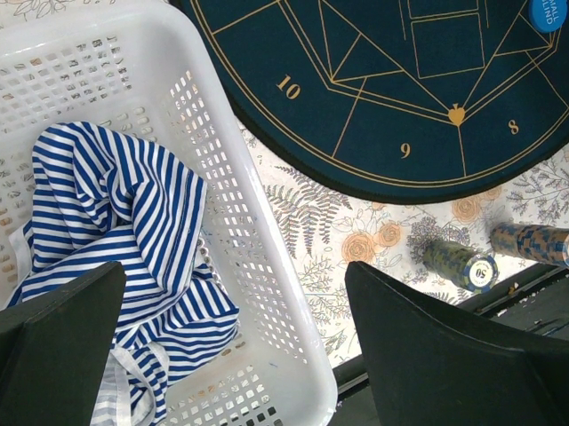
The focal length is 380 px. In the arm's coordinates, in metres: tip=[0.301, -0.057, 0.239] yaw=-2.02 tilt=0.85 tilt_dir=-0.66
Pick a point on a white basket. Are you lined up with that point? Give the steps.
White basket: at (108, 66)
Spot straight below the gripper: (190, 229)
Offset right in the picture: about -0.063 m
Offset up in the picture: about 0.126 m
Picture right, in the arm's axes = (cos(yaw), sin(yaw)) = (cos(-2.02), sin(-2.02)) = (-0.434, -0.901)
Picture up, in the arm's axes = (-sin(yaw), cos(yaw)) = (0.901, -0.434)
Move = offset right * picture right + offset up * picture up = -0.063 * (-0.434, -0.901) + 0.126 * (0.901, -0.434) = (0.141, 0.002) m
New position = tip + move = (0.301, -0.057) + (0.141, 0.002) = (0.442, -0.055) m
Length of the move = sqrt(0.141^2 + 0.002^2) = 0.141 m
Lined up (within 0.02 m)? 0.141 >= 0.02, so no
